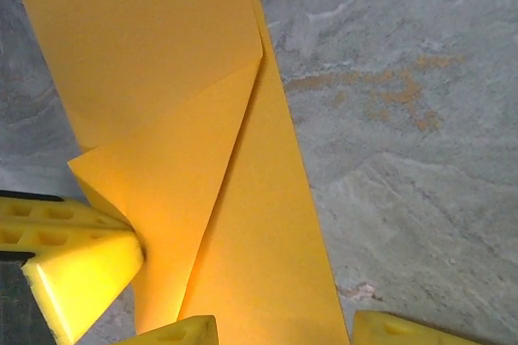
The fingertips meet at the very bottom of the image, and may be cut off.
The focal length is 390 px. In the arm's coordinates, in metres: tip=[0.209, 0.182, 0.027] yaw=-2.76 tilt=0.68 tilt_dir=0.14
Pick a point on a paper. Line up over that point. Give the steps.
Paper: pixel (260, 244)
Where the gripper would land: (319, 303)
Offset right in the picture: about -0.020 m
Offset up in the picture: about 0.012 m
Picture right, in the arm's axes = (cos(yaw), sin(yaw)) = (cos(-2.76), sin(-2.76)) = (-0.928, -0.372)
Picture up, in the arm's axes = (-sin(yaw), cos(yaw)) = (0.372, -0.928)
Move = offset right * picture right + offset up * picture up = -0.020 * (-0.928, -0.372) + 0.012 * (0.372, -0.928) = (0.023, -0.004) m
Goal = tip + move = (0.209, 0.182) + (0.023, -0.004) = (0.232, 0.178) m
Distance to move = sqrt(0.023^2 + (-0.004)^2) = 0.023 m
Lined up before moving (within 0.02 m)? 0.023 >= 0.02, so no
